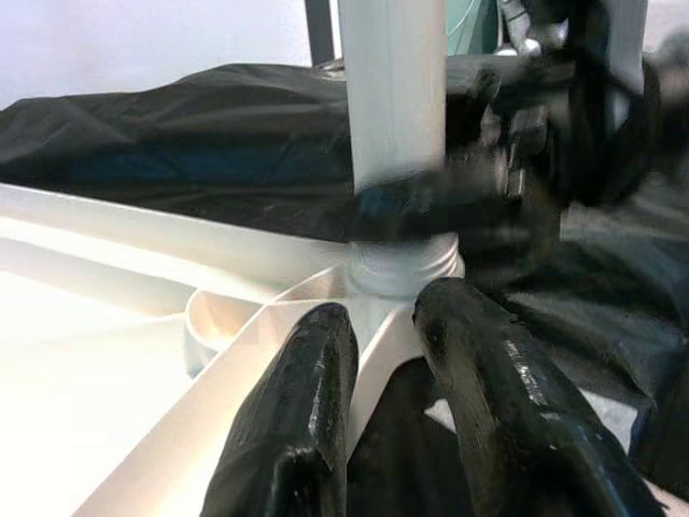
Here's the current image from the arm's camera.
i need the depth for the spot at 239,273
~0.230 metres.
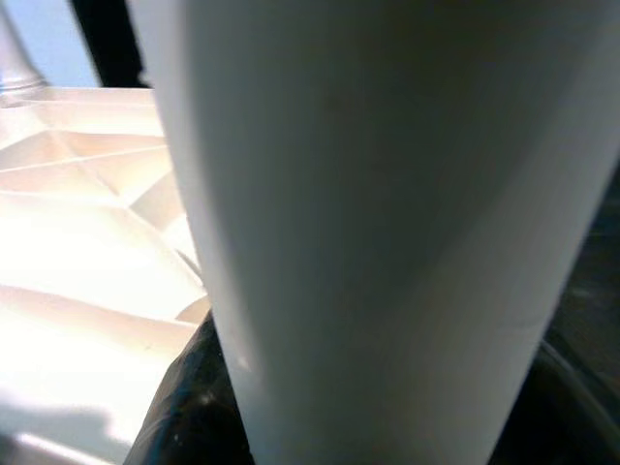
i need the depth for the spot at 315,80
~0.042 metres.
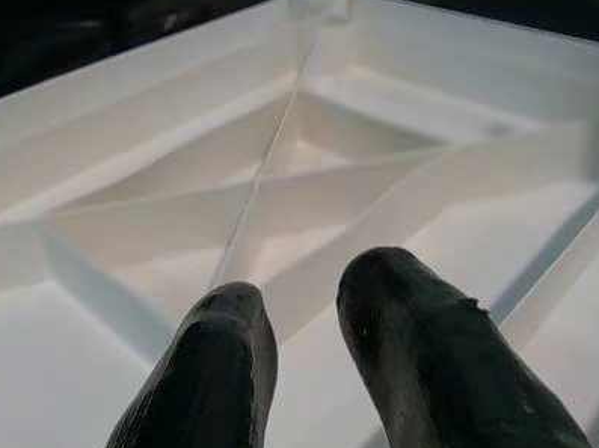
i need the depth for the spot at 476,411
~0.064 metres.
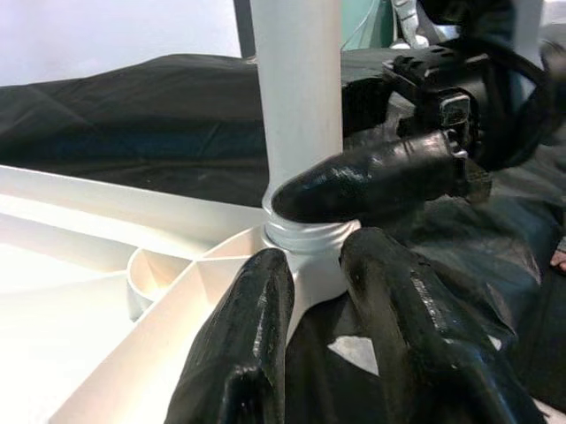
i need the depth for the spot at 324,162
~0.136 metres.
